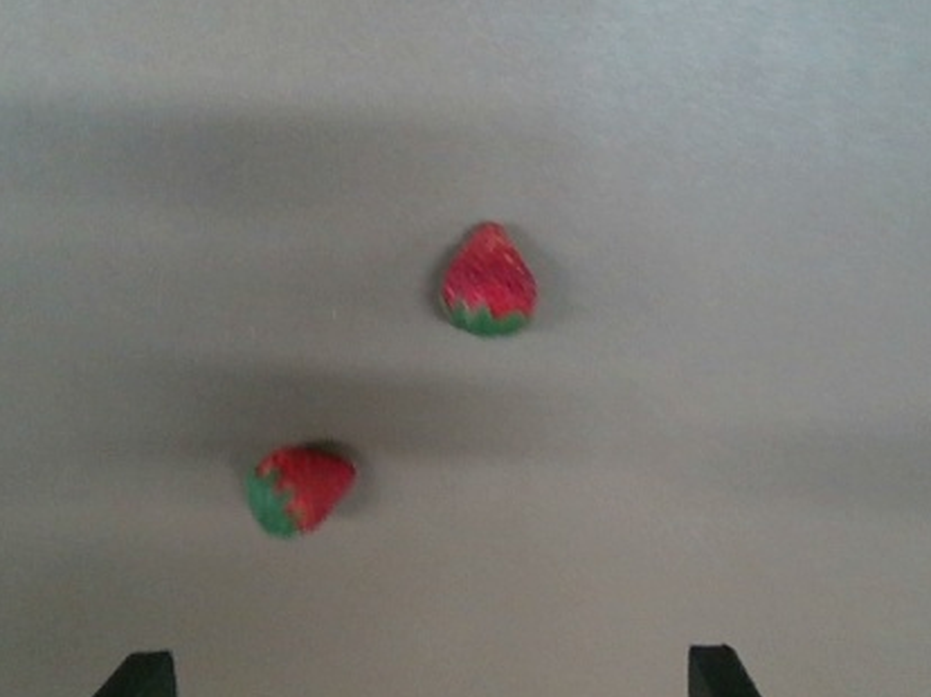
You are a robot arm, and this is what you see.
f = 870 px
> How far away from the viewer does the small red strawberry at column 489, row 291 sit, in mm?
278 millimetres
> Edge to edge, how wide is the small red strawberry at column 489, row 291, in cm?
3.0 centimetres
